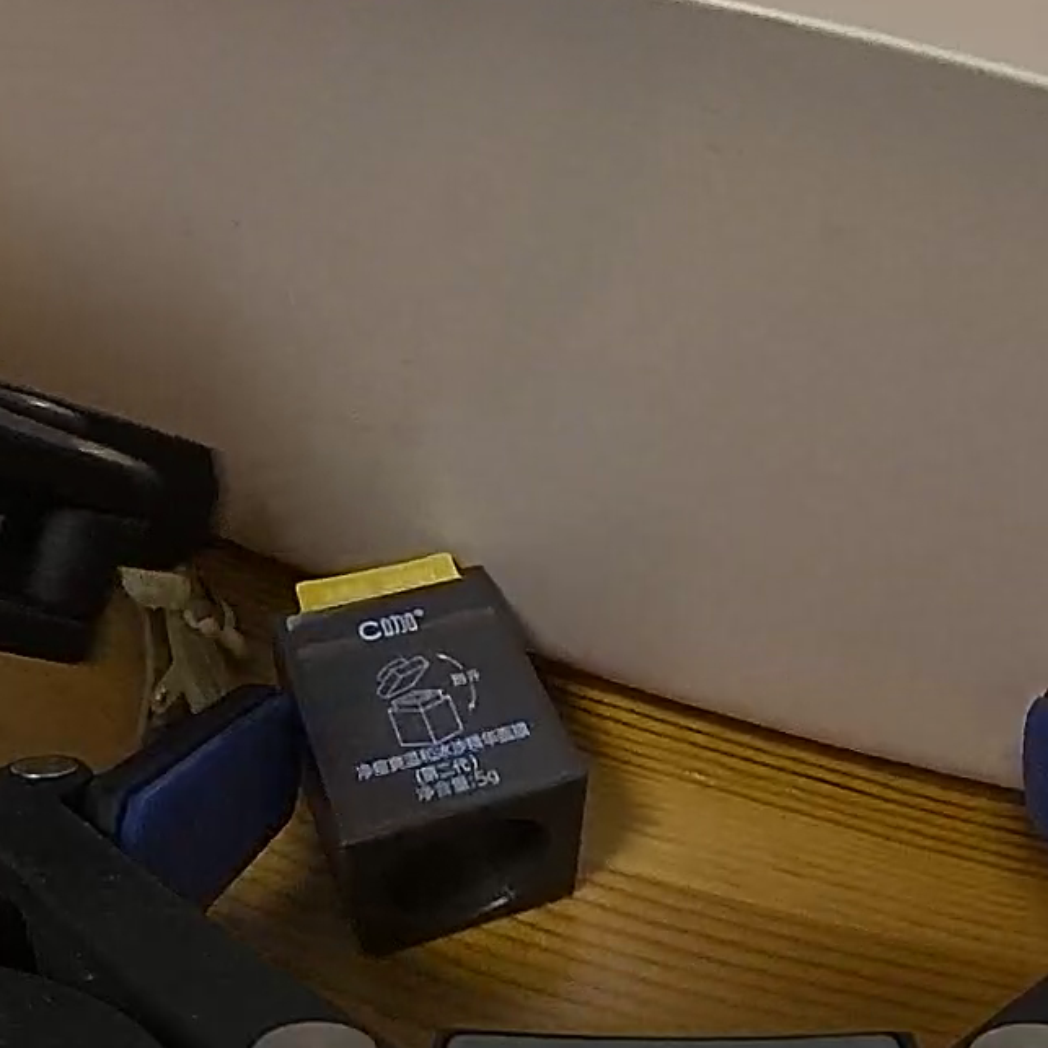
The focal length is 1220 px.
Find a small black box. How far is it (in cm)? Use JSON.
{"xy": [447, 779], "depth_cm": 14.5}
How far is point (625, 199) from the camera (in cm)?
12.7
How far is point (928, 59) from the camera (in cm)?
10.7
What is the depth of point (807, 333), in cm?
13.2
